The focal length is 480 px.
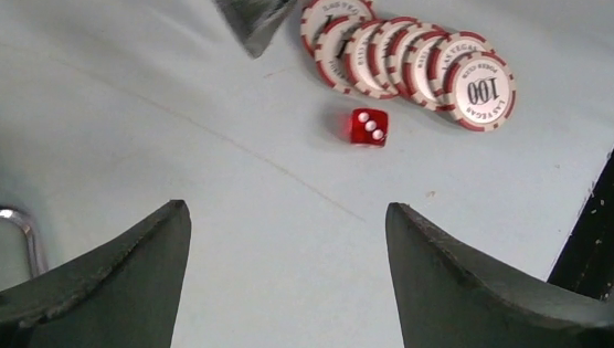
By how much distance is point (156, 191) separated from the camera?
24.5 cm

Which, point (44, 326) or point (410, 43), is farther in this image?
point (410, 43)

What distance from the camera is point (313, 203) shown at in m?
0.244

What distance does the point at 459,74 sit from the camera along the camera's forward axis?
234 millimetres

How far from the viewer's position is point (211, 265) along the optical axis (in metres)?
0.243

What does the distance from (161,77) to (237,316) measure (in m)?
0.130

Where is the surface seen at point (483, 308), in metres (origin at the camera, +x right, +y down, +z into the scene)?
(0.027, 0.021, 0.076)

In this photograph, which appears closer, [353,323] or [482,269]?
[482,269]

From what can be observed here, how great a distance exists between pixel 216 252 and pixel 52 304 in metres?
0.173

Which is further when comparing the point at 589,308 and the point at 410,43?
the point at 410,43

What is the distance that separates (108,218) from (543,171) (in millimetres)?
225

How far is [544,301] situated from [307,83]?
0.619ft

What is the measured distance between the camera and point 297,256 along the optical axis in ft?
0.798

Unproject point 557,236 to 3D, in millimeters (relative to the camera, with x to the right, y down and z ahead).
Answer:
(126, 32, 244)

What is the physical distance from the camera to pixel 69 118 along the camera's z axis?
0.246 m

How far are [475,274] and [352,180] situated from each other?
0.157 meters

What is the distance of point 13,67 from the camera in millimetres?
248

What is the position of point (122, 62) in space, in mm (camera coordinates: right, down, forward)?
(-99, -60, 248)

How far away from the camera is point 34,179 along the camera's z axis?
24.5 cm

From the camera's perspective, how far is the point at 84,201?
9.61 inches

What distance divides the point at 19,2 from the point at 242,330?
21.3 centimetres

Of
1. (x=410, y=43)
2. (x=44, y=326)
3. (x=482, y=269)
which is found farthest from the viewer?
(x=410, y=43)

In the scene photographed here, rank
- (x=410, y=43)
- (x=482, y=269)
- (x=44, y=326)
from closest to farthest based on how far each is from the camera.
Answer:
1. (x=44, y=326)
2. (x=482, y=269)
3. (x=410, y=43)
